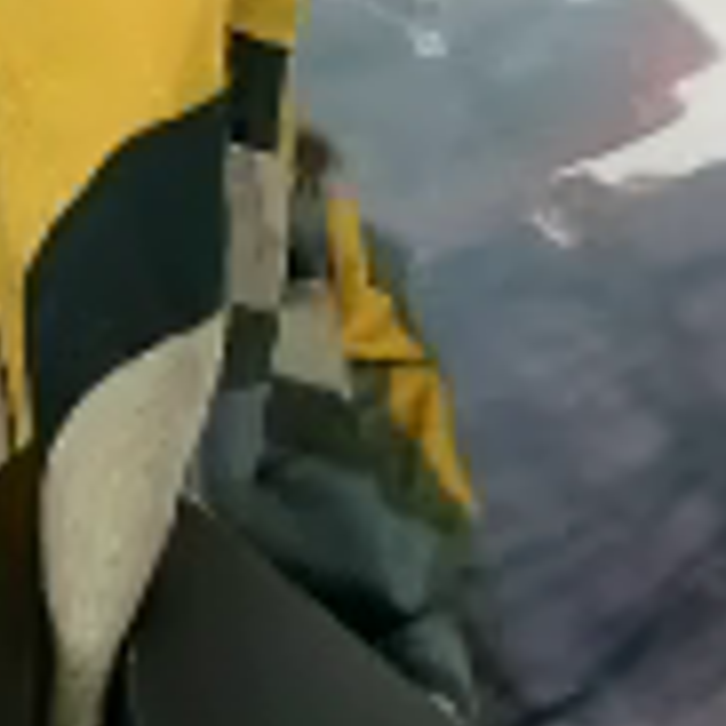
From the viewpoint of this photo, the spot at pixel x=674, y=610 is 44cm away.
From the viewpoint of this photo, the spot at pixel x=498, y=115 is 53cm away.
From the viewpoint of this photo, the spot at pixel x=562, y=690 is 44cm away.
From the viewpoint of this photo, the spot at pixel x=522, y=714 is 43cm away.
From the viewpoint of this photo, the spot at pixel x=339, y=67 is 55cm away.
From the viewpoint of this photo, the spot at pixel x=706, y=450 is 46cm away.
